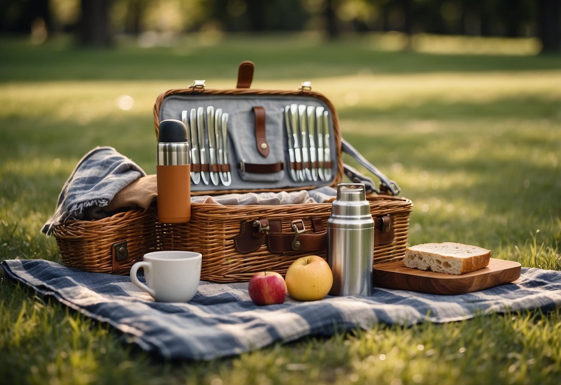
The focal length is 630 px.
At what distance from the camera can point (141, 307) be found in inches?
97.3

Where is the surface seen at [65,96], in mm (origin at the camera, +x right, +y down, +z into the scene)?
(-4415, -1975, 12961)

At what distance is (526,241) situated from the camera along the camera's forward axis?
3.73 meters

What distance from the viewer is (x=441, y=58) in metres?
26.7

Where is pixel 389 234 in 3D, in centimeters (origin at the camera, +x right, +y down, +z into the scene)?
(59, 23, 340)

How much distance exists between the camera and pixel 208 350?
2.14 meters

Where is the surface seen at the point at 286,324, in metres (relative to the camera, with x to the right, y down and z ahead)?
(0.02, 0.49, 2.36)

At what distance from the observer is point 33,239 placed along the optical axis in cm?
380

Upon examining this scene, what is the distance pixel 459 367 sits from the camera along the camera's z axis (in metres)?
2.11

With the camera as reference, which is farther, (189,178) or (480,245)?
(480,245)

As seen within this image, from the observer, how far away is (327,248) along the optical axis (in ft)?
9.99

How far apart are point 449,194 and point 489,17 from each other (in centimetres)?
4903

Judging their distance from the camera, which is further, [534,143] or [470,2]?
[470,2]

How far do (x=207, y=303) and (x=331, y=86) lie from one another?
13.7m

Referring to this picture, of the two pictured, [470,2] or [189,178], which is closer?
[189,178]

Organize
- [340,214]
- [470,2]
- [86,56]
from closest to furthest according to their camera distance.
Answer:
[340,214] < [86,56] < [470,2]

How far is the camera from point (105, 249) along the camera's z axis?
308 cm

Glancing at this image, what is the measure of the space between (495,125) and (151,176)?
7.97m

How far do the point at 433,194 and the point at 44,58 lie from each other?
66.2 feet

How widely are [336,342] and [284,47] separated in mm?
28275

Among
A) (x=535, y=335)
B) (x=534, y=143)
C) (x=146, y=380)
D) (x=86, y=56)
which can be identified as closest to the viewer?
(x=146, y=380)

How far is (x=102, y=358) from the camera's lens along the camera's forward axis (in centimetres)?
214

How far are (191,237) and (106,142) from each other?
5.56m
